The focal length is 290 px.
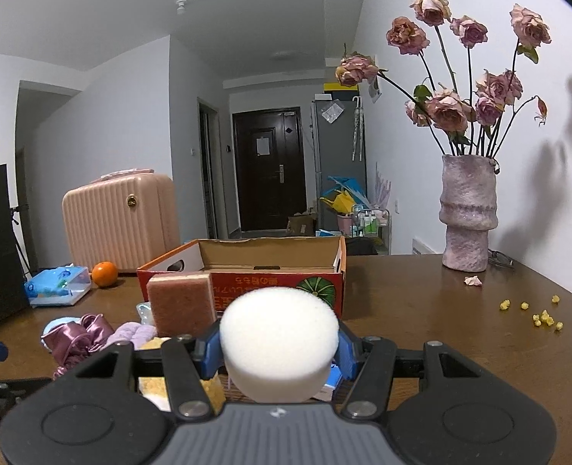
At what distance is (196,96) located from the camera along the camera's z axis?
10.921ft

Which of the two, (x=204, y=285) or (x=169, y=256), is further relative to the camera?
(x=169, y=256)

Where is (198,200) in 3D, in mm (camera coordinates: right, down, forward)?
(-1078, -403, 3422)

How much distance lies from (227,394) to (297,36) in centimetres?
377.5

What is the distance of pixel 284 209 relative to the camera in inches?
196.23

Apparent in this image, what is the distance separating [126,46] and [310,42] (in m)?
2.269

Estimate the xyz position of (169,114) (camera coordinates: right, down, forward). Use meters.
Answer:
(-1.193, -1.246, 2.623)

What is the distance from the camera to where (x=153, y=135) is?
8.766ft

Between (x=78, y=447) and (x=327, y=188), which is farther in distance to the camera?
(x=327, y=188)

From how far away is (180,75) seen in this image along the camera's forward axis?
9.120ft

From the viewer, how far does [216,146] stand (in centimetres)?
406.8

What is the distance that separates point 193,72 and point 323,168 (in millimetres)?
2106

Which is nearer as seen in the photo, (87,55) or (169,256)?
(169,256)

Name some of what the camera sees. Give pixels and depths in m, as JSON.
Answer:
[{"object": "brown table", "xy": [432, 326], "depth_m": 0.336}, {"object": "open red cardboard box", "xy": [318, 283], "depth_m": 0.368}, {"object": "brown scouring sponge", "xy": [180, 305], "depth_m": 0.286}, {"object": "round white sponge", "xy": [277, 339], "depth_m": 0.110}]

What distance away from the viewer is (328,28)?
254.7 cm

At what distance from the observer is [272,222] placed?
16.558 ft

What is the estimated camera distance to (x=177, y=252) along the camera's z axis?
54.7 cm

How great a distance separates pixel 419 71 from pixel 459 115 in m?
1.079
